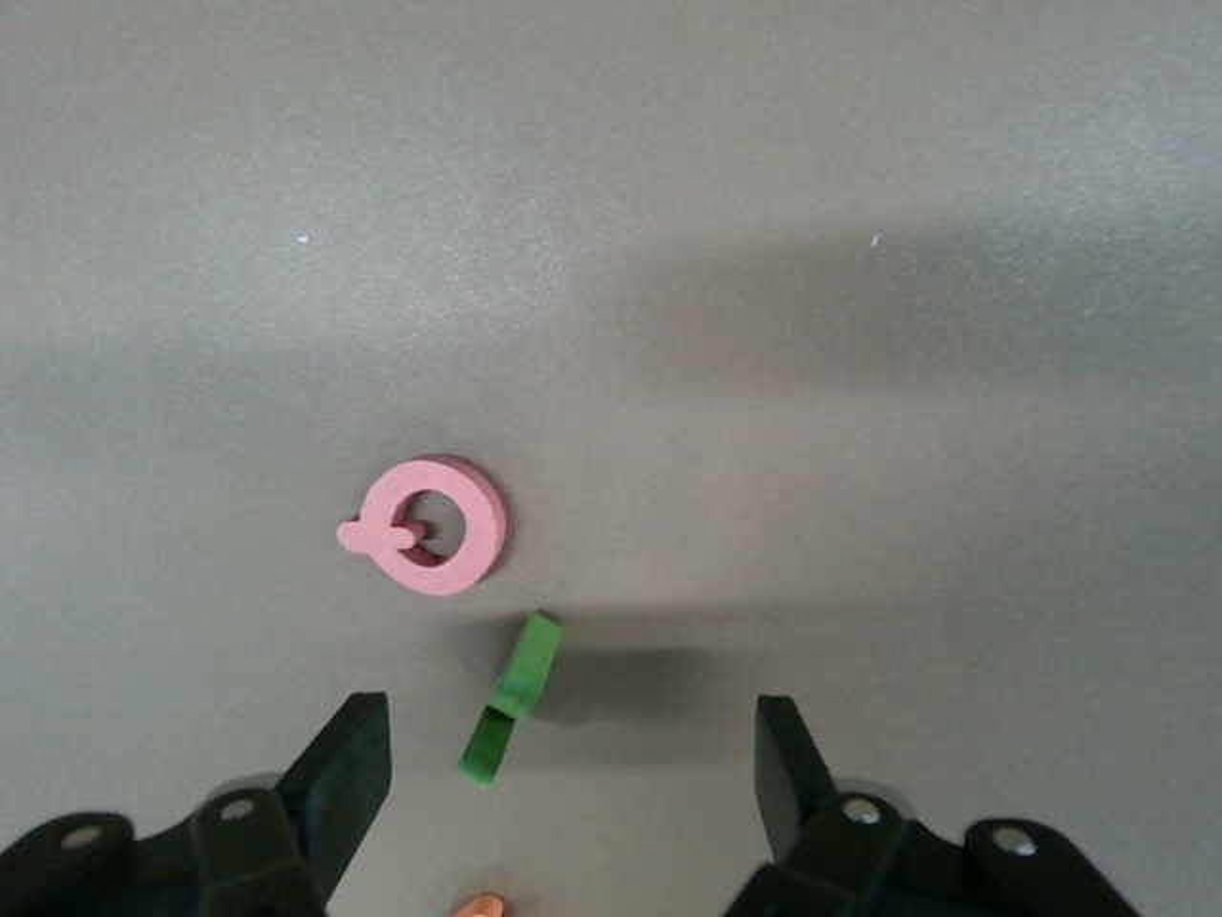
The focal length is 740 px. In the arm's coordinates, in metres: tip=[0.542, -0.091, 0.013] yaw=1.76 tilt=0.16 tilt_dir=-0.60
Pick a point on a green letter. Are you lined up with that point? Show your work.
Green letter: at (512, 698)
Where the gripper would land: (585, 699)
Offset right in the picture ≈ -0.011 m
Offset up in the picture ≈ 0.012 m
Picture right, in the arm's axes = (cos(yaw), sin(yaw)) = (cos(1.76), sin(1.76)) = (-0.188, 0.982)
Picture up, in the arm's axes = (-sin(yaw), cos(yaw)) = (-0.982, -0.188)
Move = offset right × picture right + offset up × picture up = -0.011 × (-0.188, 0.982) + 0.012 × (-0.982, -0.188) = (-0.010, -0.013) m
Target = tip + move = (0.542, -0.091) + (-0.010, -0.013) = (0.532, -0.104) m
Length of the move = √((-0.010)² + (-0.013)²) = 0.016 m
Lined up (within 0.02 m)? 0.016 < 0.02, so yes
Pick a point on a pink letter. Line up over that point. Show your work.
Pink letter: at (438, 526)
Where the gripper would land: (585, 699)
Offset right in the picture ≈ -0.034 m
Offset up in the picture ≈ 0.044 m
Picture right, in the arm's axes = (cos(yaw), sin(yaw)) = (cos(1.76), sin(1.76)) = (-0.188, 0.982)
Picture up, in the arm's axes = (-sin(yaw), cos(yaw)) = (-0.982, -0.188)
Move = offset right × picture right + offset up × picture up = -0.034 × (-0.188, 0.982) + 0.044 × (-0.982, -0.188) = (-0.037, -0.042) m
Target = tip + move = (0.542, -0.091) + (-0.037, -0.042) = (0.505, -0.133) m
Length of the move = √((-0.037)² + (-0.042)²) = 0.056 m
Lined up before the move (within 0.02 m)? 0.056 ≥ 0.02, so no
